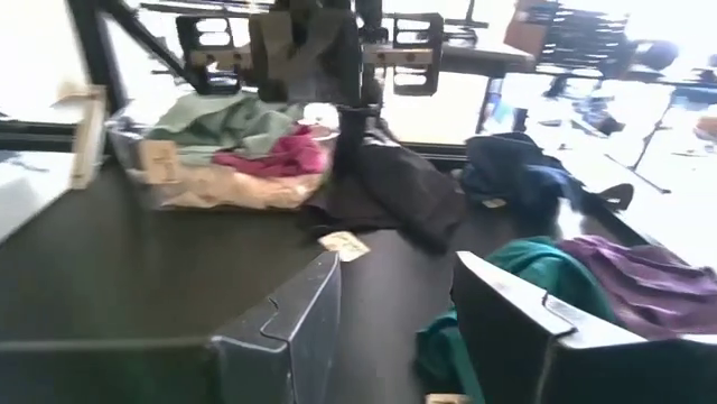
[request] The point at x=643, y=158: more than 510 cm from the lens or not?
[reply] No.
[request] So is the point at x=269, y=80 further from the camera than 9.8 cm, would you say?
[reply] Yes.
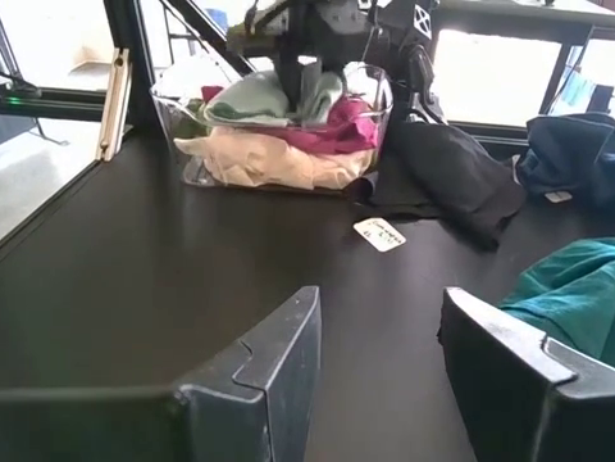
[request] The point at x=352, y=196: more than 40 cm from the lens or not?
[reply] Yes.
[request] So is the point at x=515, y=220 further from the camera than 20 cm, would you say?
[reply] Yes.
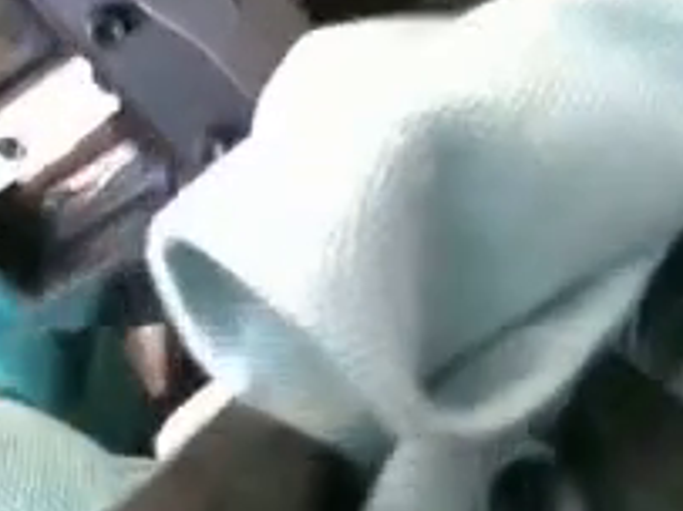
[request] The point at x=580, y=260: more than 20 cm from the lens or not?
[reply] No.
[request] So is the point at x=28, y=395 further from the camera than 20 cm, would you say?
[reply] Yes.
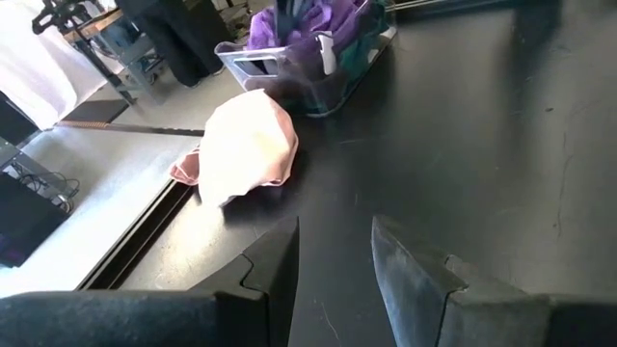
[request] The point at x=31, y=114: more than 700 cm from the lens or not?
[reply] No.
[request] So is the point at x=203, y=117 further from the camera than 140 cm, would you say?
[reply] Yes.
